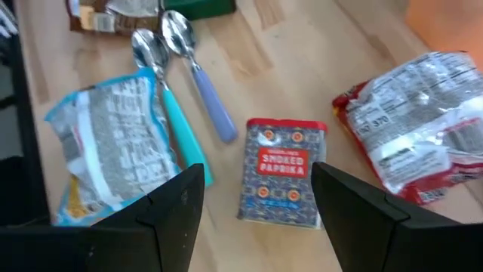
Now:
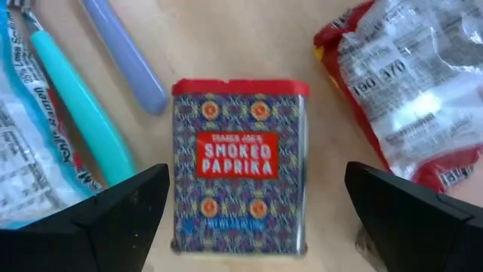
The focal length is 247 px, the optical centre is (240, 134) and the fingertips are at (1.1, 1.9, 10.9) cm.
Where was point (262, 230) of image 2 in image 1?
[295, 208]
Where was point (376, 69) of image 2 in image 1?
[370, 120]
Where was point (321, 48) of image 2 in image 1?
[337, 108]
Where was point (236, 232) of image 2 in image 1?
[279, 208]
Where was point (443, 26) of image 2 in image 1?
[409, 98]
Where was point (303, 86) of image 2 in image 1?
[323, 125]
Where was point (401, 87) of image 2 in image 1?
[386, 131]
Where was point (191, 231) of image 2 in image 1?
[251, 205]
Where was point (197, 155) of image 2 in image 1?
[258, 160]
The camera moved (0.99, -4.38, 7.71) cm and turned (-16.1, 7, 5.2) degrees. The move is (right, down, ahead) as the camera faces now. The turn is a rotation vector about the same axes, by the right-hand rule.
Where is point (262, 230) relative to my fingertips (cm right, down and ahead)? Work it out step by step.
In image 1: (295, 208)
Lens distortion: small
Corrected for the turn = (295, 208) rotated by (16.1, -7, -5.2) degrees = (265, 132)
Shift in y = 132 - 230 = -98 px
Pixels from centre = 132 - 134 = -2 px
Depth = (focal length × move down - pixels from centre × move ahead) / shift = (247 × (-4.38) - (-2) × 7.71) / (-98) = (-1081.86 - (-15.42)) / (-98) = -1066.44 / (-98) = 10.9 cm
Right of the camera = (x - centre x) × depth / focal length = (262 - 240) × 10.9 / 247 = 1.0 cm
Down from the camera = (y - centre y) × depth / focal length = (230 - 134) × 10.9 / 247 = 4.2 cm
Offset = (right, down, depth) - fingertips = (1.0, 4.2, 10.9) - (1.1, 1.9, 10.9) = (-0.1, 2.3, 0.0) cm
Between the fingers? no
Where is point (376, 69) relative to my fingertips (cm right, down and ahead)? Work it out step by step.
In image 1: (370, 120)
Lens distortion: small
Corrected for the turn = (370, 120) rotated by (16.1, -7, -5.2) degrees = (335, 39)
Shift in x = 335 - 376 = -41 px
Pixels from centre = 335 - 240 = 95 px
Depth = (focal length × move right - pixels from centre × move ahead) / shift = (247 × 0.99 - 95 × 7.71) / (-41) = (244.53 - 732.45) / (-41) = -487.92 / (-41) = 11.9 cm
Right of the camera ≈ 6.7 cm
Down from the camera ≈ -3.2 cm
Offset = (right, down, depth) - fingertips = (6.7, -3.2, 11.9) - (1.1, 1.9, 10.9) = (5.6, -5.1, 1.0) cm
Between the fingers? no
